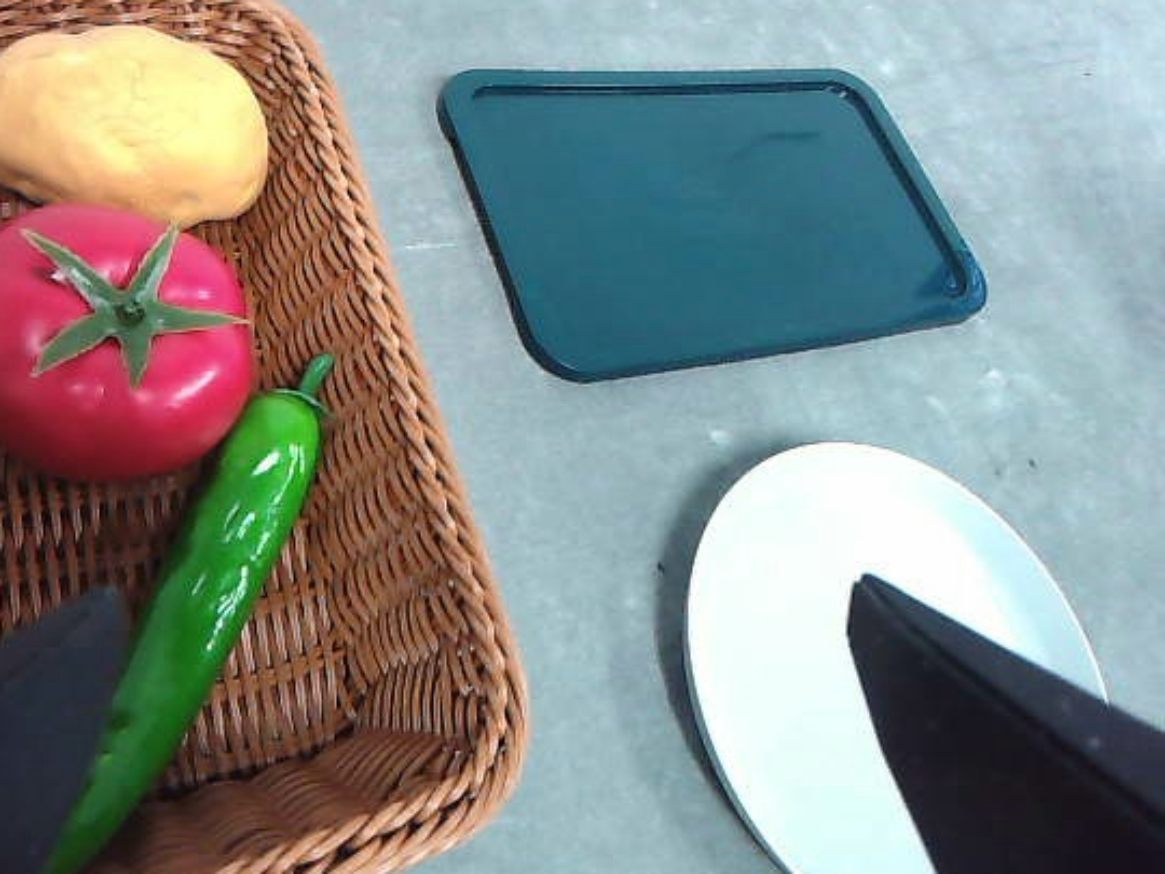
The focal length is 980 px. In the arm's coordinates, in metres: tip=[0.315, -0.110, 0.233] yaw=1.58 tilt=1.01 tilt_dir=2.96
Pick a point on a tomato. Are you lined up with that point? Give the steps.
Tomato: pixel (50, 339)
Where the gripper would land, going straight down: (322, 836)
Gap right in the picture ≈ -0.088 m
Gap up in the picture ≈ 0.114 m
Picture right, in the arm's axes = (cos(yaw), sin(yaw)) = (cos(1.58), sin(1.58)) = (-0.009, 1.000)
Picture up, in the arm's axes = (-sin(yaw), cos(yaw)) = (-1.000, -0.009)
Move = gap right × picture right + gap up × picture up = -0.088 × (-0.009, 1.000) + 0.114 × (-1.000, -0.009) = (-0.113, -0.089) m
Goal = tip + move = (0.315, -0.110) + (-0.113, -0.089) = (0.202, -0.199) m
Length of the move = √((-0.113)² + (-0.089)²) = 0.144 m
Lined up (within 0.02 m)? 0.144 ≥ 0.02, so no
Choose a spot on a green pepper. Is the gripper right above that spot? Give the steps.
Green pepper: pixel (231, 534)
Where the gripper would land, going straight down: (322, 836)
Gap right in the picture ≈ -0.033 m
Gap up in the picture ≈ 0.082 m
Picture right, in the arm's axes = (cos(yaw), sin(yaw)) = (cos(1.58), sin(1.58)) = (-0.009, 1.000)
Picture up, in the arm's axes = (-sin(yaw), cos(yaw)) = (-1.000, -0.009)
Move = gap right × picture right + gap up × picture up = -0.033 × (-0.009, 1.000) + 0.082 × (-1.000, -0.009) = (-0.082, -0.034) m
Goal = tip + move = (0.315, -0.110) + (-0.082, -0.034) = (0.233, -0.144) m
Length of the move = √((-0.082)² + (-0.034)²) = 0.089 m
Lined up (within 0.02 m)? 0.089 ≥ 0.02, so no
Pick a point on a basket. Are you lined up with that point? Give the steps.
Basket: pixel (357, 739)
Where the gripper would land, going straight down: (322, 836)
Gap right in the picture ≈ 0.014 m
Gap up in the picture ≈ 0.036 m
Picture right, in the arm's axes = (cos(yaw), sin(yaw)) = (cos(1.58), sin(1.58)) = (-0.009, 1.000)
Picture up, in the arm's axes = (-sin(yaw), cos(yaw)) = (-1.000, -0.009)
Move = gap right × picture right + gap up × picture up = 0.014 × (-0.009, 1.000) + 0.036 × (-1.000, -0.009) = (-0.036, 0.014) m
Goal = tip + move = (0.315, -0.110) + (-0.036, 0.014) = (0.279, -0.096) m
Length of the move = √((-0.036)² + 0.014²) = 0.039 m
Lined up (within 0.02 m)? 0.039 ≥ 0.02, so no
